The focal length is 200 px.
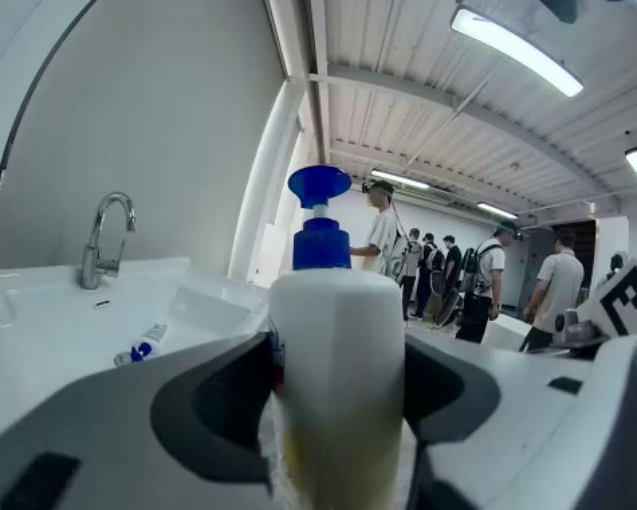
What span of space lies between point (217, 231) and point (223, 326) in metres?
0.91

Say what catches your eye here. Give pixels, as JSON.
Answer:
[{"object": "bottle", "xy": [335, 384]}]

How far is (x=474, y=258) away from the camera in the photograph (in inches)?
61.69

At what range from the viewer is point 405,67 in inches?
51.52

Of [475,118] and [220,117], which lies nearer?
[220,117]

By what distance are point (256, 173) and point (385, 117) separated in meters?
1.82

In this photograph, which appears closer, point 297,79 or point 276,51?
point 276,51

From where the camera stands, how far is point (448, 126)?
6.315ft

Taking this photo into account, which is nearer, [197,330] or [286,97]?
[197,330]

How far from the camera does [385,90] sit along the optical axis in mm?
1502

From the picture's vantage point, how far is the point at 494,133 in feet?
5.56

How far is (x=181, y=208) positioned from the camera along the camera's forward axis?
3.034 feet

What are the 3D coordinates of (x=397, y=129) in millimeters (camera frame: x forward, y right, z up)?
(2320, 1079, 1703)

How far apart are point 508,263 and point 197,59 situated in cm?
596.2

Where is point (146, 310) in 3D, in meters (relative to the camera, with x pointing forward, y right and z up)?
(0.519, -0.526, -0.183)

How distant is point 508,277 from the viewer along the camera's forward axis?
365.2cm

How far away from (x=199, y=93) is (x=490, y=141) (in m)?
3.14

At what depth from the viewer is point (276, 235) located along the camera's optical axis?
101.63 inches
